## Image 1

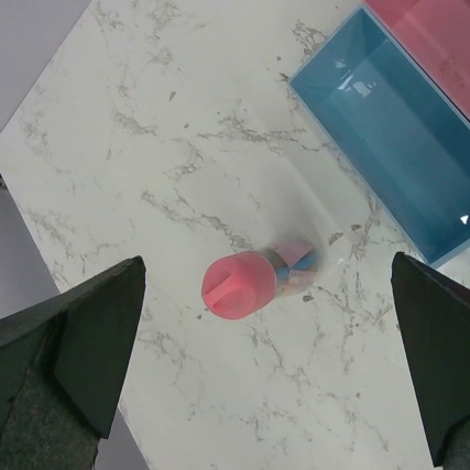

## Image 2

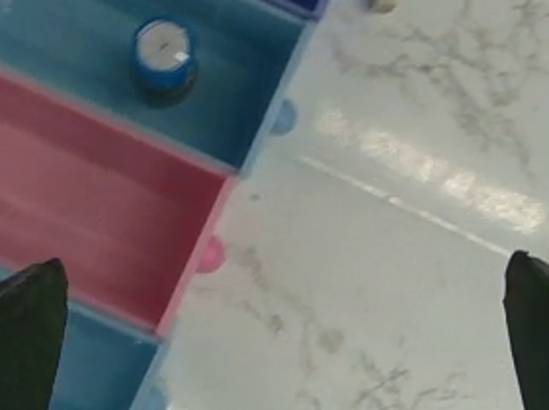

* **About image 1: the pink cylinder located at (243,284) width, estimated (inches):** 1.5
